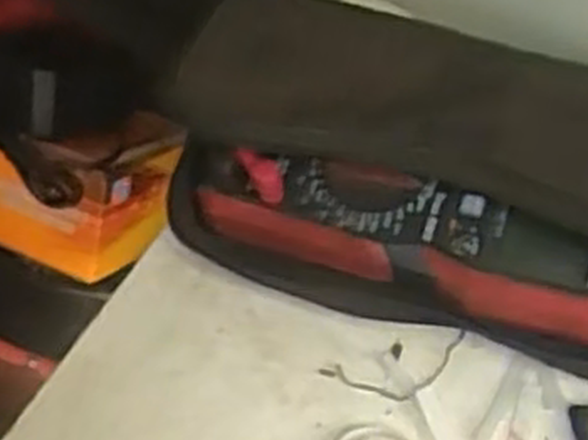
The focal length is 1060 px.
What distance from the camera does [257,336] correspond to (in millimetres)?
461

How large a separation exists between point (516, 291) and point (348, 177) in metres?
0.085

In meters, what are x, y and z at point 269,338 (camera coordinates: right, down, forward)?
(-0.011, 0.052, 0.461)

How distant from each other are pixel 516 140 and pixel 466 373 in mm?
103

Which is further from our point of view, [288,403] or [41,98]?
[41,98]

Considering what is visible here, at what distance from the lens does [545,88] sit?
449 millimetres

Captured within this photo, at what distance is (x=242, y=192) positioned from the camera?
0.446 meters

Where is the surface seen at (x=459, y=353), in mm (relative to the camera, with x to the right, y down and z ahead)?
(71, 57, 450)

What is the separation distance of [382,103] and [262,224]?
0.071 metres

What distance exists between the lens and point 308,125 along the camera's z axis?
42.8 cm

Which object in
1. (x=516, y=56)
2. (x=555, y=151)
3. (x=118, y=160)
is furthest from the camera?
(x=118, y=160)

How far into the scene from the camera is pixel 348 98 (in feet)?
1.432

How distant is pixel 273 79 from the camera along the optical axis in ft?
1.442

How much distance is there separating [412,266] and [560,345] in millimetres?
70

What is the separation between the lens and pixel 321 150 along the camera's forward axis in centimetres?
42.6

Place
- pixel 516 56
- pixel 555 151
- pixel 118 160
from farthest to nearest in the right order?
pixel 118 160 → pixel 516 56 → pixel 555 151

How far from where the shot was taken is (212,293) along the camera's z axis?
1.543 ft

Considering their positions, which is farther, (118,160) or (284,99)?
(118,160)

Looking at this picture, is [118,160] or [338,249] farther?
[118,160]

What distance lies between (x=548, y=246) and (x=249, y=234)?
12.6cm

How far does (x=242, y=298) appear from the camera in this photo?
46.9 centimetres

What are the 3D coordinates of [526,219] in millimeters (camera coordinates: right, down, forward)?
(94, 0, 421)

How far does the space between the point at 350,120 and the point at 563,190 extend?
0.090 m
